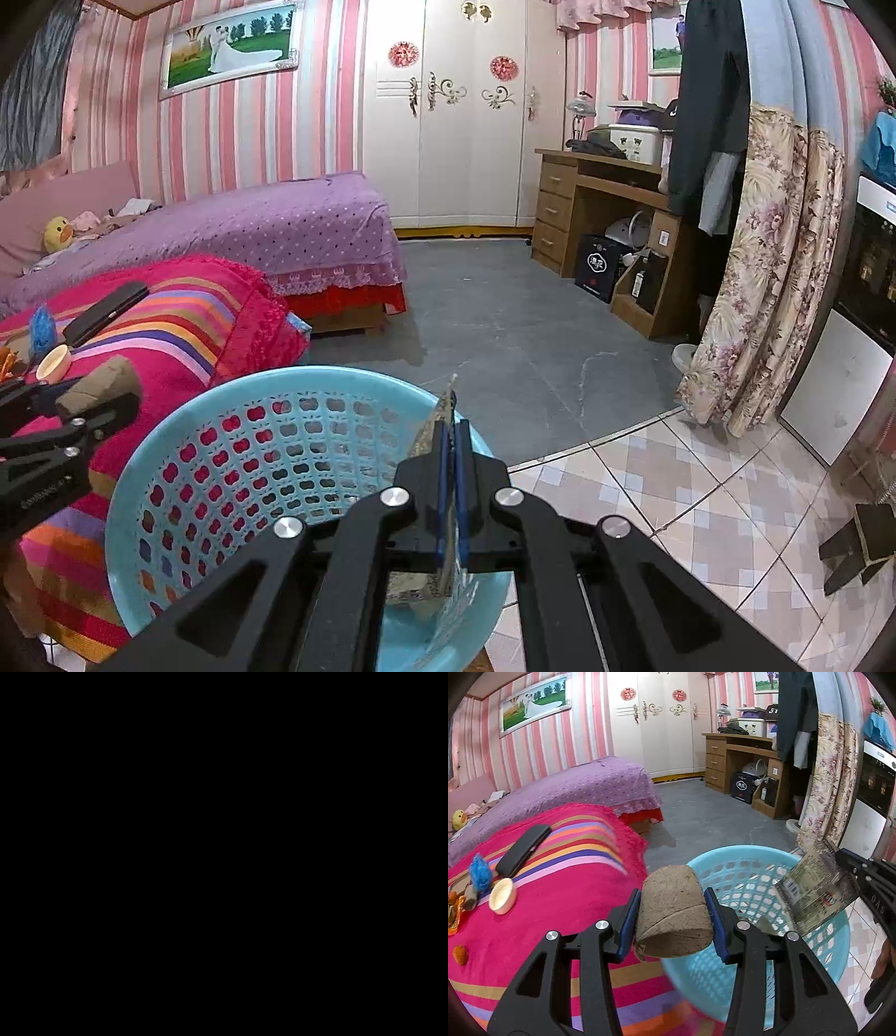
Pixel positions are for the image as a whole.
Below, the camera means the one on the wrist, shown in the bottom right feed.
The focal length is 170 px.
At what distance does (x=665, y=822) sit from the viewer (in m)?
1.42

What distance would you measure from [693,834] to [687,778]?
167.4 cm

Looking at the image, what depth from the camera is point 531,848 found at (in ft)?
0.84

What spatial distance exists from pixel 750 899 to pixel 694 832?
99.5 cm

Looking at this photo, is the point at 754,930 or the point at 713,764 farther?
the point at 713,764

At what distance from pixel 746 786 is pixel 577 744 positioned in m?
2.55

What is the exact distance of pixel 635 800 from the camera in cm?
100.6

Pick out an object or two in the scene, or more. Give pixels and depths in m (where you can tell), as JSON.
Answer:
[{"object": "black flat case", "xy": [523, 850], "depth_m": 0.246}, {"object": "pink striped blanket", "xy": [565, 901], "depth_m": 0.175}, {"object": "flat printed wrapper", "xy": [815, 890]}, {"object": "blue fuzzy scrap", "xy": [480, 872]}, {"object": "blue plastic basket", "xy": [835, 940]}, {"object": "white round lid", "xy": [502, 896]}]

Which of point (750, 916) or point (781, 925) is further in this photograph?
point (750, 916)

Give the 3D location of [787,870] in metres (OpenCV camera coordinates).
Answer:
(0.190, 0.034, 0.235)

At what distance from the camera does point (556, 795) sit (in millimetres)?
796

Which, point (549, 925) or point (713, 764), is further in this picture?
point (713, 764)

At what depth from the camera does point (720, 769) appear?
5.984 ft

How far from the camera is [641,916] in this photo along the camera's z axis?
9.7 cm

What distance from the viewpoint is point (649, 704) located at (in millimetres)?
1722

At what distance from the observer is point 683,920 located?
0.279 feet

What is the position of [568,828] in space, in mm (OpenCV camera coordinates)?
(-218, -48, 319)

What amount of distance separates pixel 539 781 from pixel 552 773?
0.92 meters
